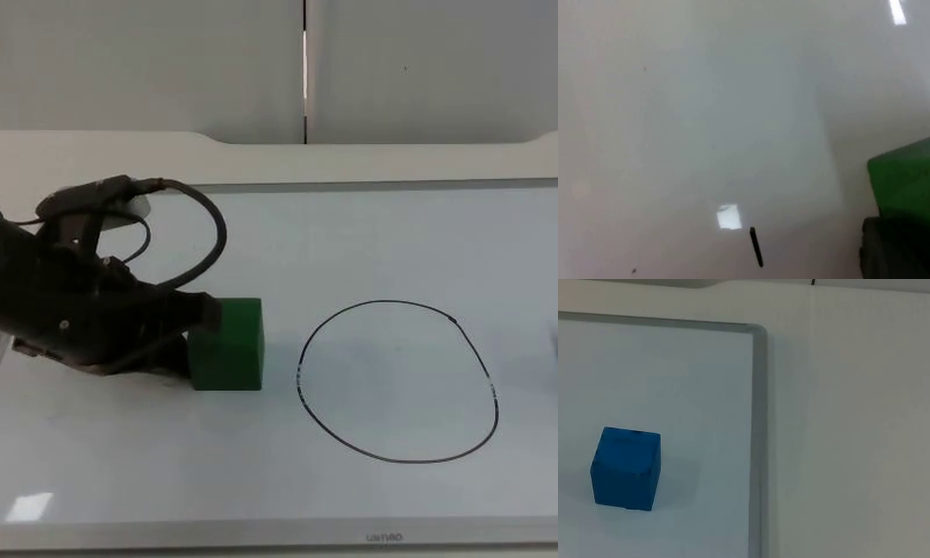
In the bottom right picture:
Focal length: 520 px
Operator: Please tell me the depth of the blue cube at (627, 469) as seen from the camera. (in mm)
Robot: 417 millimeters
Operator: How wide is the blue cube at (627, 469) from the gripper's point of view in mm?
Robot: 59 millimeters
